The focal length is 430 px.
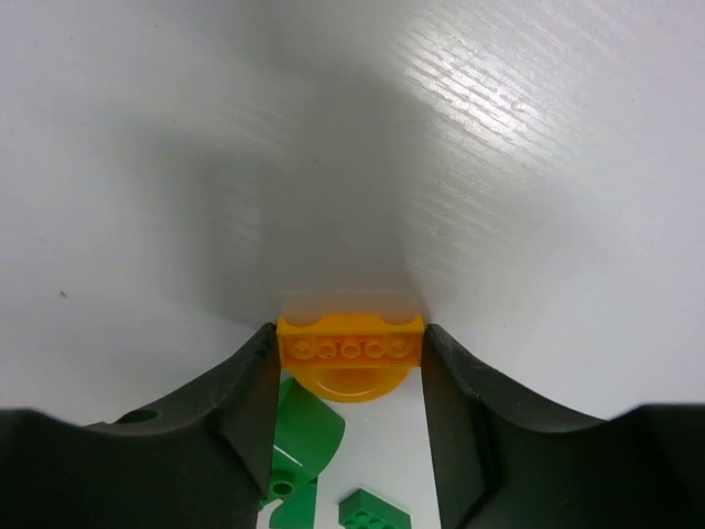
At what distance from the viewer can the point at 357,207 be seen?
0.422 feet

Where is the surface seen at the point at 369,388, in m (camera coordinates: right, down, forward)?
(0.004, 0.042, 0.150)

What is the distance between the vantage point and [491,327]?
151 millimetres

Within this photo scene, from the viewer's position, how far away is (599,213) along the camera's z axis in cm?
13.1

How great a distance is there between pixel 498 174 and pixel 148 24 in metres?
0.10

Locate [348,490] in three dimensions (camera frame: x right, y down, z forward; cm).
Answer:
(-0.4, 10.0, 19.3)

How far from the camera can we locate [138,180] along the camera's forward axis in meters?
0.12

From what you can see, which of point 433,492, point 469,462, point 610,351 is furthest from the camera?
point 433,492

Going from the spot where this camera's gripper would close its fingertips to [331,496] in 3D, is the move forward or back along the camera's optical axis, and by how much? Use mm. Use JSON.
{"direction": "forward", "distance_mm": 46}

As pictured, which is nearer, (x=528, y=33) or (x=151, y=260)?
(x=528, y=33)

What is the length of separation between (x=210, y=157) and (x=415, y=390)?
0.11m

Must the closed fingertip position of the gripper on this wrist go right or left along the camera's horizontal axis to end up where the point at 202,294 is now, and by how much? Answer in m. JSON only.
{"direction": "left", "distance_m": 0.049}

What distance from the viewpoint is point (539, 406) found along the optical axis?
0.08 meters

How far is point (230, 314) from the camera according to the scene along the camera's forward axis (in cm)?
14.6

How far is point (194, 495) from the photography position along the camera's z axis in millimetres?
62

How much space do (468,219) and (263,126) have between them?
6.5 cm

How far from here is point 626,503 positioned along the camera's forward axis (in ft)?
0.14

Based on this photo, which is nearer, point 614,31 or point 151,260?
point 614,31

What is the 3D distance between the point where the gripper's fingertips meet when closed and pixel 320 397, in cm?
2.5

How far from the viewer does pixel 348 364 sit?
0.469ft

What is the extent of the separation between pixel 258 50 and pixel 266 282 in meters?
0.07

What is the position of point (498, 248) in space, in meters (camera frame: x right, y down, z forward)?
(0.044, -0.006, 0.136)

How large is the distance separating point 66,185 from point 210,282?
0.05 metres

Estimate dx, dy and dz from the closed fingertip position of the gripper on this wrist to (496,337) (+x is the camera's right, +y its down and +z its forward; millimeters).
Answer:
(51, 2, 4)

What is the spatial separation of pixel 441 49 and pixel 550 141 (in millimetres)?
40

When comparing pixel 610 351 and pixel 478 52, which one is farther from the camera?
pixel 610 351

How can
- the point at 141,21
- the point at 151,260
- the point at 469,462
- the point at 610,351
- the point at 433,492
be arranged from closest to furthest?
1. the point at 469,462
2. the point at 141,21
3. the point at 151,260
4. the point at 610,351
5. the point at 433,492
